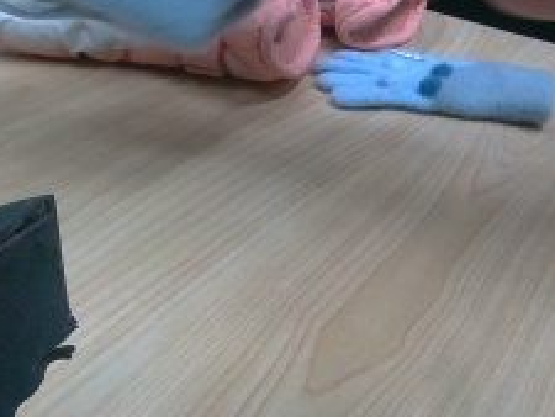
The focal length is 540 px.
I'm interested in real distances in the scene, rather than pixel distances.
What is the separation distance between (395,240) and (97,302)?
0.109 meters

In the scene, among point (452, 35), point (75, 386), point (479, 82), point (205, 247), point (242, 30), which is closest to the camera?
point (75, 386)

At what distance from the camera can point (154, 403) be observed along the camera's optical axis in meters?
0.143

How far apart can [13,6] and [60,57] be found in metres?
0.037

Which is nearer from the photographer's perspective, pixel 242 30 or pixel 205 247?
pixel 205 247

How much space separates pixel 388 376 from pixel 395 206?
0.282ft

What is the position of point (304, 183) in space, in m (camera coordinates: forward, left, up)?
(0.231, -0.012, 0.011)

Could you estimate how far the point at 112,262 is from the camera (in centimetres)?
18.4

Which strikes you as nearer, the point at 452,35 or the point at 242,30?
the point at 242,30

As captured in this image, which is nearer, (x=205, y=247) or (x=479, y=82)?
(x=205, y=247)

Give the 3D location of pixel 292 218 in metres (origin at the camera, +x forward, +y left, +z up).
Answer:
(0.211, -0.006, -0.004)

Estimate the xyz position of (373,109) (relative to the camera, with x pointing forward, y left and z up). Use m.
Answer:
(0.294, -0.053, 0.054)

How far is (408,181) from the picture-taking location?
23.9 centimetres

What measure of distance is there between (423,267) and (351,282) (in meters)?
0.029

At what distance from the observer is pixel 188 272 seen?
18.3 cm

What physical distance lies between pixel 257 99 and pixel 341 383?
18.1 centimetres

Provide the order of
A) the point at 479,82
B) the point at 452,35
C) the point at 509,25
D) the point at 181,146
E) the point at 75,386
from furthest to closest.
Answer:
1. the point at 509,25
2. the point at 452,35
3. the point at 479,82
4. the point at 181,146
5. the point at 75,386

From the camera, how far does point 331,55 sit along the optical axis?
0.348 meters

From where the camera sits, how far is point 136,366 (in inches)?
5.97

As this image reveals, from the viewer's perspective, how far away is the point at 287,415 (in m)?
0.143

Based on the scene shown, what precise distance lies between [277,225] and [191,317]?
55 millimetres

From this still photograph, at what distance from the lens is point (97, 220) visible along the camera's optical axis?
0.663ft

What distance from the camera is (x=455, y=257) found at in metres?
0.199
